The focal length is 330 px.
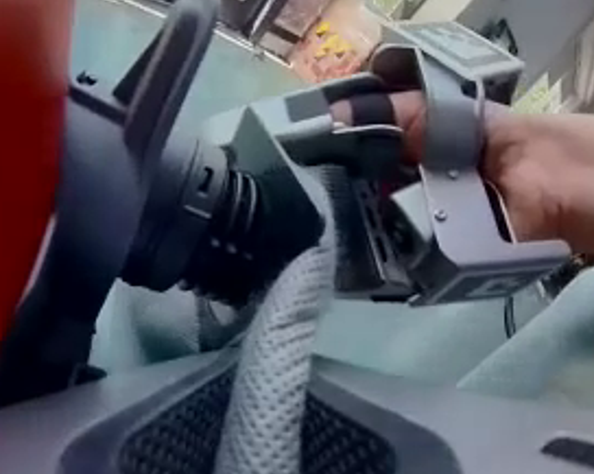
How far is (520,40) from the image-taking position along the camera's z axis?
7.068 ft

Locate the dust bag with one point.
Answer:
(269, 383)

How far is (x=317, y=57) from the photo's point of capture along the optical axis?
1.497 metres

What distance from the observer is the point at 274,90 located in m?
1.362

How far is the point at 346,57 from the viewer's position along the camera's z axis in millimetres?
1406

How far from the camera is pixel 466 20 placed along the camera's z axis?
67.26 inches

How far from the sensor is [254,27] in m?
1.395

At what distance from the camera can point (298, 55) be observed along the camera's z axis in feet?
5.137

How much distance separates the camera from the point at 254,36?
143.2cm
